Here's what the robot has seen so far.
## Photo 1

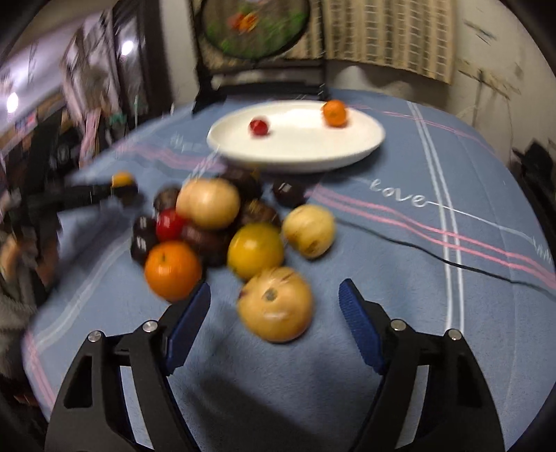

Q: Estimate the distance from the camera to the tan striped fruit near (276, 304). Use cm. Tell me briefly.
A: Estimated at 10.5 centimeters.
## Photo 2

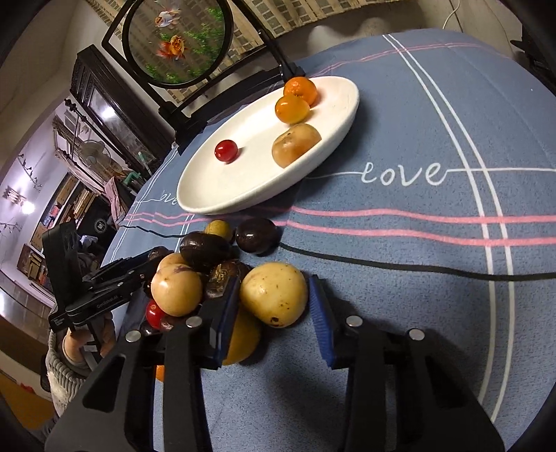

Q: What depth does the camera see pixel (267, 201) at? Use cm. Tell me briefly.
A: The depth is 19.4 centimeters.
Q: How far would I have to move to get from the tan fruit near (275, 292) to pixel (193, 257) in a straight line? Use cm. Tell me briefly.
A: It's about 8.3 centimeters.
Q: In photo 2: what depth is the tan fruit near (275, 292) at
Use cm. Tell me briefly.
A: Close to 10.6 centimeters.
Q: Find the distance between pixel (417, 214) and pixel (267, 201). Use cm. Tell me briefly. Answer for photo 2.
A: They're about 12.7 centimeters apart.
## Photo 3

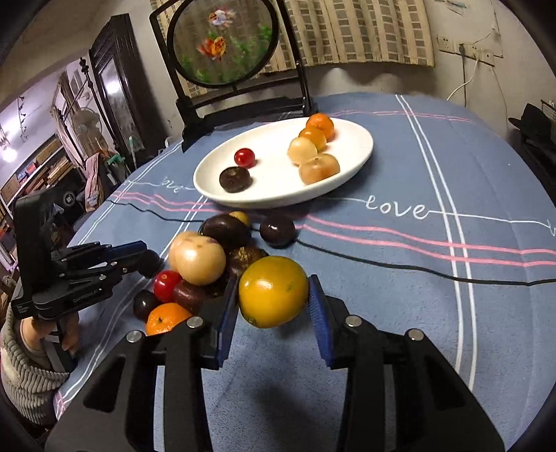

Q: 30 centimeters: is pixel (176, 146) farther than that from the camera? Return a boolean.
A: True
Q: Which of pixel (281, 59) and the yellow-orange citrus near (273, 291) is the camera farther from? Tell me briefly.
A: pixel (281, 59)
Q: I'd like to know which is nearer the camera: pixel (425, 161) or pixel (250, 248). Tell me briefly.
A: Pixel (250, 248) is closer to the camera.
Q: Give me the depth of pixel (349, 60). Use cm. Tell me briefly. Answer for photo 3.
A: About 68.2 centimeters.
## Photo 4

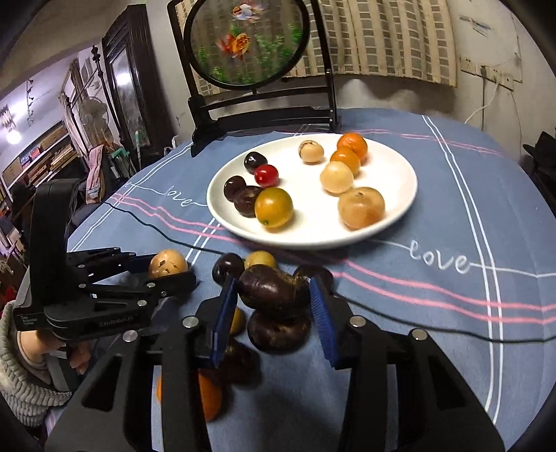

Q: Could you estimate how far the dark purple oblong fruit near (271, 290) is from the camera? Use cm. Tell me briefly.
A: Estimated at 11.0 centimeters.
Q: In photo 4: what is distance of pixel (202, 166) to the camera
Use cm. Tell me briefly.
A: Pixel (202, 166) sits about 40.1 centimeters away.
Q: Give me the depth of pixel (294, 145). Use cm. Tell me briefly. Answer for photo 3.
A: 25.9 centimeters or so.
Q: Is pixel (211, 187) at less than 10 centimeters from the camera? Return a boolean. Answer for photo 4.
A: False
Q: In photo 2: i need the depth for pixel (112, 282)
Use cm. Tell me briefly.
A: Its depth is about 16.9 centimeters.
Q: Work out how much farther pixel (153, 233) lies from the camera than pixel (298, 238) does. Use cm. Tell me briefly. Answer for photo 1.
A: Looks like 2.3 centimeters.
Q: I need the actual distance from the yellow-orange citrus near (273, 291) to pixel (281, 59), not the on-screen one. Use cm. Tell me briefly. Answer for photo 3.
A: roughly 97.1 centimeters
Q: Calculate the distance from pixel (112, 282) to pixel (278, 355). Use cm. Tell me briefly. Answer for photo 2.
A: roughly 18.4 centimeters
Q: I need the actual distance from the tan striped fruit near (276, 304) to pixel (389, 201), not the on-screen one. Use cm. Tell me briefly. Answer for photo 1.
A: Just about 15.8 centimeters.
